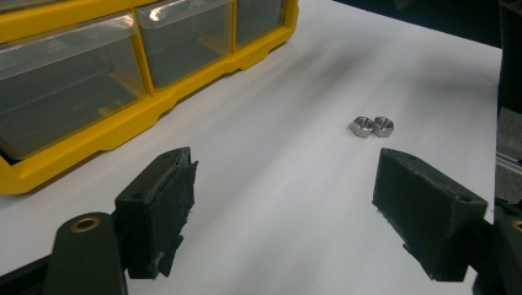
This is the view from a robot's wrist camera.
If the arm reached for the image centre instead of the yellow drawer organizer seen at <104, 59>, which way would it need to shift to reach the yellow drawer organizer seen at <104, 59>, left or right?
left

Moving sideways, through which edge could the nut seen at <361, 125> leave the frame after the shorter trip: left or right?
right

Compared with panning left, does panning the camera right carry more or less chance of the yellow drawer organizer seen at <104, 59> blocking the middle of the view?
less

